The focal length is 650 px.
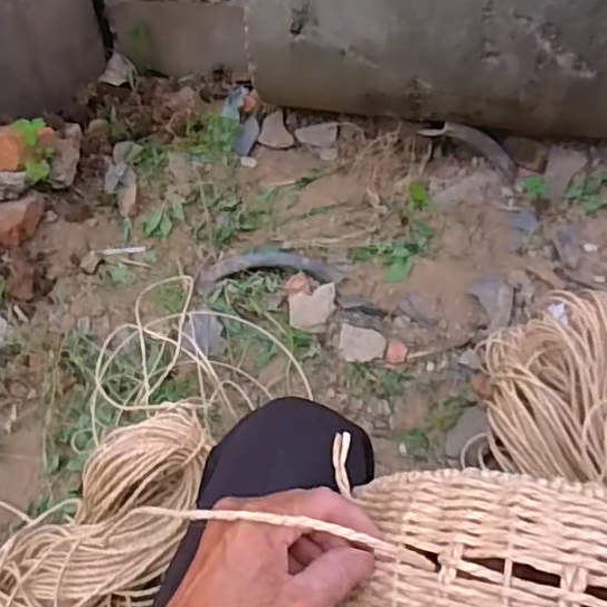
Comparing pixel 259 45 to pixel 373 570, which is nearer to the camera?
pixel 373 570

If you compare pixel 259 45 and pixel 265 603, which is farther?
pixel 259 45

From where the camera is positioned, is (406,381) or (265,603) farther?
(406,381)

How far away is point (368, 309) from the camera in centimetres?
107.5

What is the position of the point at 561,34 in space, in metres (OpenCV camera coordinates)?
(0.366, -0.397, 1.002)

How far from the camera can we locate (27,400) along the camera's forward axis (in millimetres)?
966

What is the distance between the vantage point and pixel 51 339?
1.00 meters

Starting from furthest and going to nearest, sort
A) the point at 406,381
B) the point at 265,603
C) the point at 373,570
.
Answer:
the point at 406,381 > the point at 373,570 > the point at 265,603

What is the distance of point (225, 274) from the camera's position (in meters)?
1.06

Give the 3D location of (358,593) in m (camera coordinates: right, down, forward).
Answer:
(0.026, 0.156, 0.374)

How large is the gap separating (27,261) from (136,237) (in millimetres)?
209

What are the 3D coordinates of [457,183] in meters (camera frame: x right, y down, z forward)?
(0.277, -0.229, 1.272)

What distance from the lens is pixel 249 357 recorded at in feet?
3.37

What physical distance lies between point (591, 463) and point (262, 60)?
2.558 ft

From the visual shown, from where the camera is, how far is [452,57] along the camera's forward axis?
3.458 ft

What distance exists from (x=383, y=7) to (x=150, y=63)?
660mm

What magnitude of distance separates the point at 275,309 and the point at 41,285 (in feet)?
1.38

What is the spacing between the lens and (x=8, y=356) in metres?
0.98

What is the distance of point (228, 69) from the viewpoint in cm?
145.7

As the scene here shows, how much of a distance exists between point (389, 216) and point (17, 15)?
814mm

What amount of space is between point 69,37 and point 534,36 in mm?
917

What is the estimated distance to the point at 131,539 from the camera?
0.73 metres

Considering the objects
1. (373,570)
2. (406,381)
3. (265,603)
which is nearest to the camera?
(265,603)
